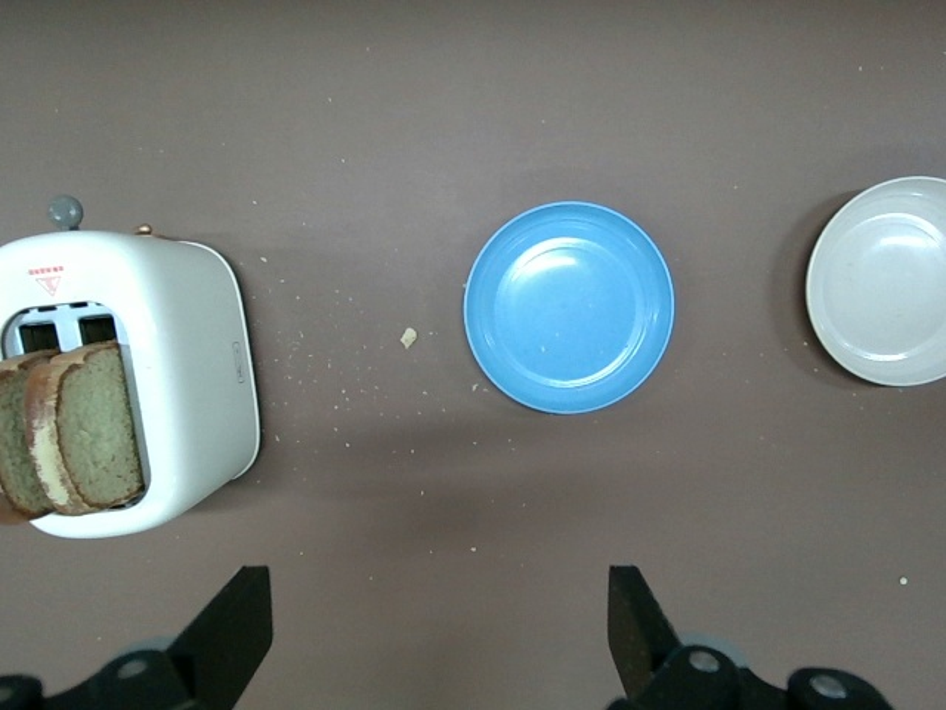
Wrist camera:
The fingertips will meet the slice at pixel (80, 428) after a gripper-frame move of 24.2 cm to the left, 0.3 cm up and 19.6 cm forward.
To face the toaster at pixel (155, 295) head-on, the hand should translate 22.1 cm to the left and 8.8 cm up.
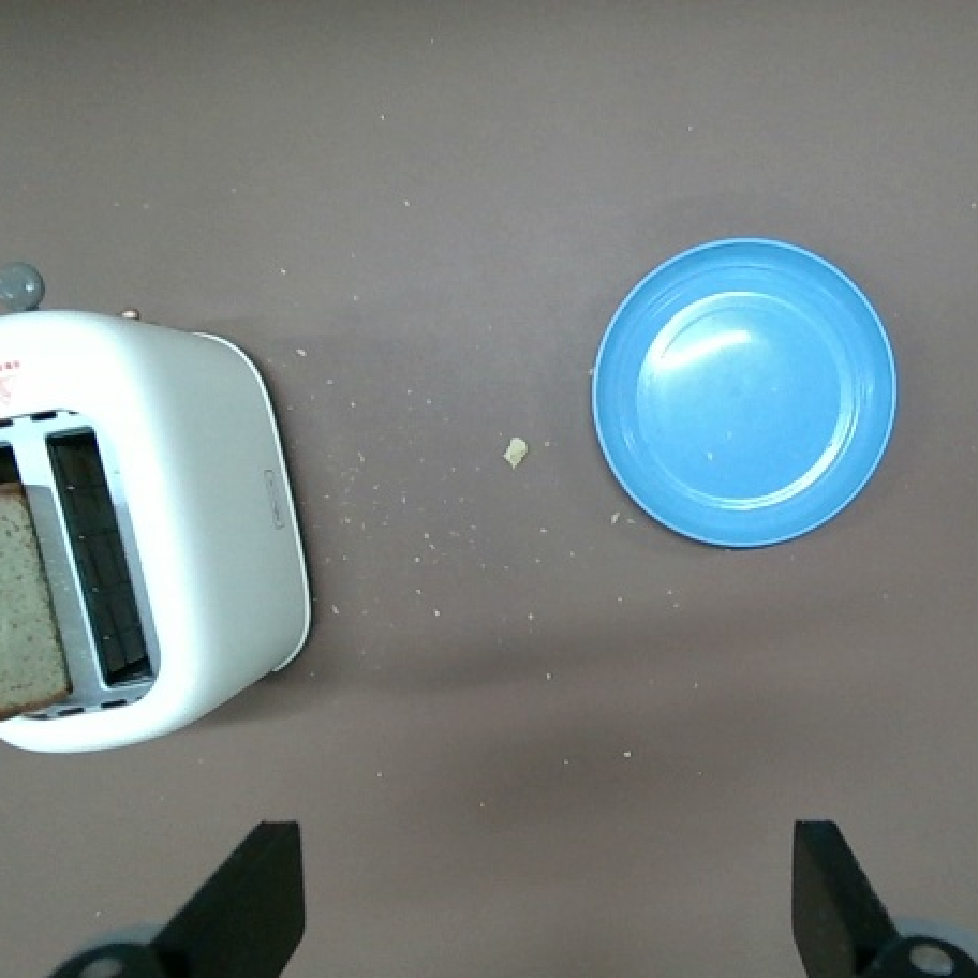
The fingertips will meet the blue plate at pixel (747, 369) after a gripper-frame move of 10.6 cm to the right, 13.0 cm up and 40.2 cm forward.
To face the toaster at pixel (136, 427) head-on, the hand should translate 21.8 cm to the left and 8.8 cm up.
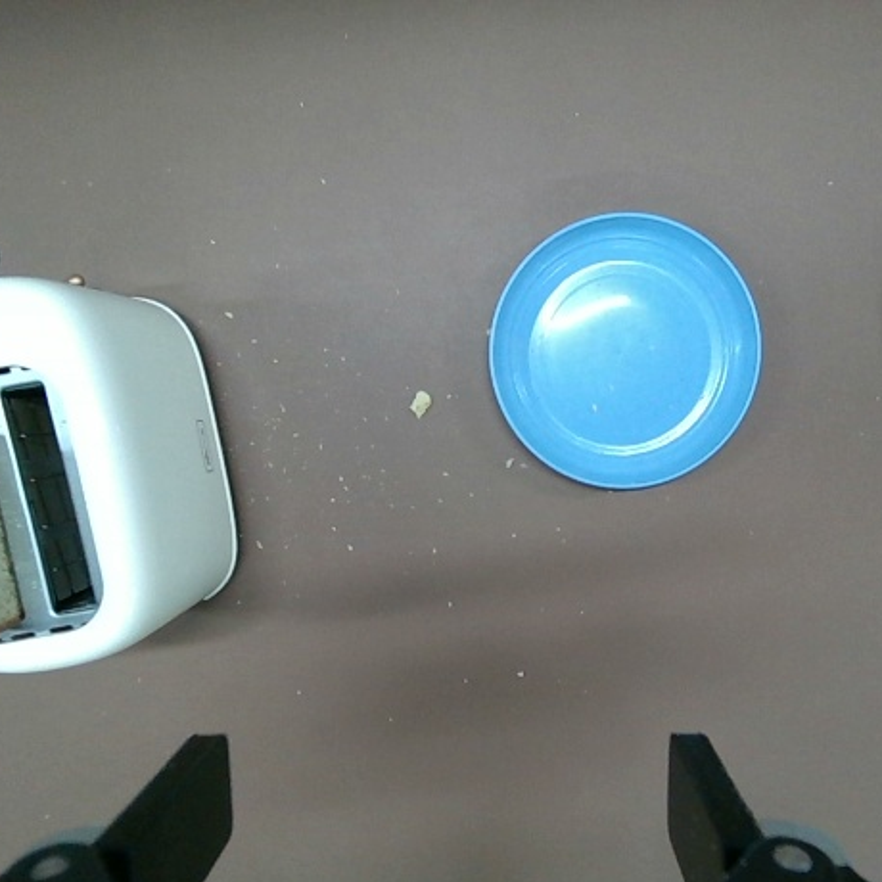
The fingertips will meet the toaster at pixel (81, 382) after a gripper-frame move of 21.8 cm to the left, 8.8 cm up and 24.7 cm forward.
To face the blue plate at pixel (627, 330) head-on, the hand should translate 10.6 cm to the right and 13.0 cm up.
